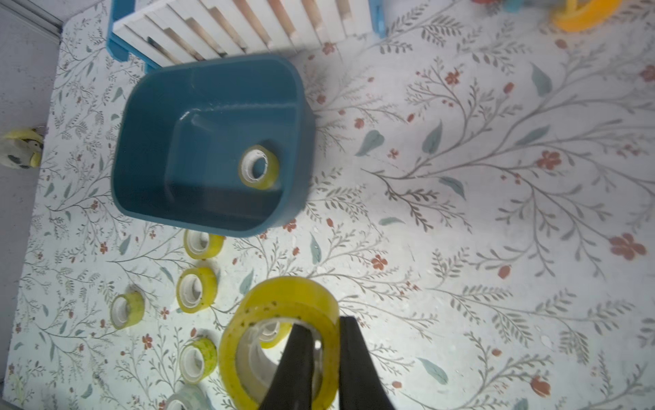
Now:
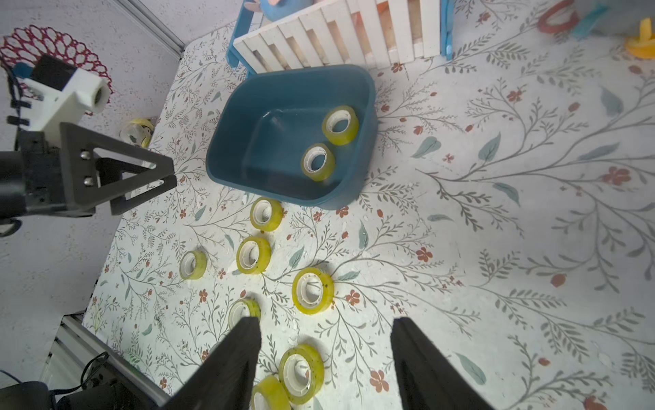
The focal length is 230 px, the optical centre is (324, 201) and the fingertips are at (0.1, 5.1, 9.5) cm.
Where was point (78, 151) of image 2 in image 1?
out of view
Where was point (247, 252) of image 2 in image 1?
[189, 287]
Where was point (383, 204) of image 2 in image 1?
[332, 212]
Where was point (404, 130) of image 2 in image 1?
[344, 125]
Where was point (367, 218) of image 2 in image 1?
[317, 230]
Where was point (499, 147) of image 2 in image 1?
[442, 137]
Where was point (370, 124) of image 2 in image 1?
[304, 123]
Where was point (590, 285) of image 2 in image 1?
[531, 273]
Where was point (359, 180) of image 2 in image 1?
[303, 188]
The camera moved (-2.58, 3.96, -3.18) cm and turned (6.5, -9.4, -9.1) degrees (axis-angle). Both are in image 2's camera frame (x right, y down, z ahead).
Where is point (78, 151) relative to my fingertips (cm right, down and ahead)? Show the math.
Match in image 1: out of view, so can't triangulate
Estimated depth ≈ 19.5 cm
Right of the camera ≈ -20.9 cm
Down from the camera ≈ -4.0 cm
Offset = (right, down, depth) - fingertips = (-20.9, -4.0, 19.5) - (0.1, 5.1, 9.5) = (-21.0, -9.1, 10.0) cm
Between the fingers? no
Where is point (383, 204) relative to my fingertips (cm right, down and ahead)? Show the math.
Match in image 1: (332, 212)
Lens distortion: small
With the camera's turn undone = (332, 212) rotated by (-6.5, 9.4, 9.1) degrees = (367, 243)
Parallax in y = 243 - 204 = 39 px
Pixels from centre = 243 - 201 = 42 px
Depth = (focal length × move down - pixels from centre × move ahead) / parallax = (230 × 3.96 - 42 × (-3.18)) / 39 = (910.8 - (-133.56)) / 39 = 1044.36 / 39 = 26.8 cm
Right of the camera ≈ 7.0 cm
Down from the camera ≈ 0.4 cm
Offset = (right, down, depth) - fingertips = (7.0, 0.4, 26.8) - (0.1, 5.1, 9.5) = (6.9, -4.7, 17.3) cm
Between the fingers? no
